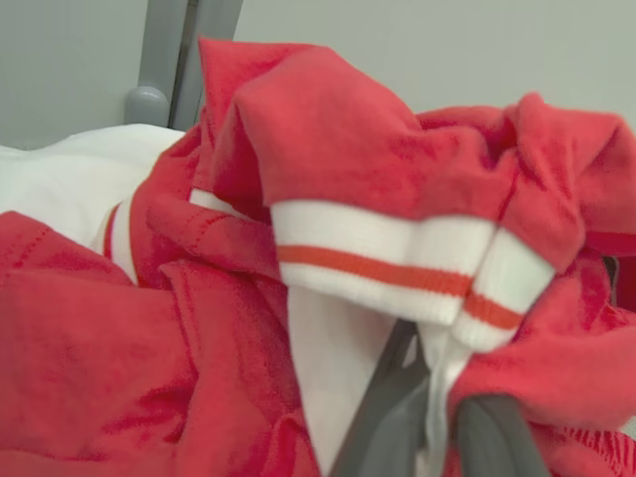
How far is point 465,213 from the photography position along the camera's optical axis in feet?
0.247

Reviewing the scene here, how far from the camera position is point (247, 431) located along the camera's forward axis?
0.107 metres

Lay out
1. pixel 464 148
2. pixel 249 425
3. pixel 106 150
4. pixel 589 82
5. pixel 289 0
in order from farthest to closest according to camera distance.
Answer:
1. pixel 589 82
2. pixel 289 0
3. pixel 106 150
4. pixel 249 425
5. pixel 464 148

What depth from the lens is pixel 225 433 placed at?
0.351ft

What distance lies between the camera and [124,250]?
172mm

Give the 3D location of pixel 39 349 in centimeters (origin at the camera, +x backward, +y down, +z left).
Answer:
(-13.1, 2.8, 6.8)

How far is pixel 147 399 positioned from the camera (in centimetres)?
12.1

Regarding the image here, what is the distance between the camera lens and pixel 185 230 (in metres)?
0.145

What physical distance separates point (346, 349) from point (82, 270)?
0.103 meters

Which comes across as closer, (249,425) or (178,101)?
(249,425)

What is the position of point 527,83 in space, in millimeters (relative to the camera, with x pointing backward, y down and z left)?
(-658, -227, -301)

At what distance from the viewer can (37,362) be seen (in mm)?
129

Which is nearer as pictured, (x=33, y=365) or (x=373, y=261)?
(x=373, y=261)

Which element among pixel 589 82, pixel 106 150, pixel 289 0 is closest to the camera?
pixel 106 150

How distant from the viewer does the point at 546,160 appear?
0.077 metres

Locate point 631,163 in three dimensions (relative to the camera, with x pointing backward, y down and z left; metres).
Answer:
(-0.083, -0.015, -0.060)

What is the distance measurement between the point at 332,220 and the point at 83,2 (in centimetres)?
47.9

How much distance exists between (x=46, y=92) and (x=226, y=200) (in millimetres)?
452

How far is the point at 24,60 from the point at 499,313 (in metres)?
0.538

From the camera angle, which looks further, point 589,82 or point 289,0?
point 589,82

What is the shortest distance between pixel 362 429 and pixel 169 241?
0.339 ft

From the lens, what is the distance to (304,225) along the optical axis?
88mm

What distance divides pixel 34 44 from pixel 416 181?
508 millimetres
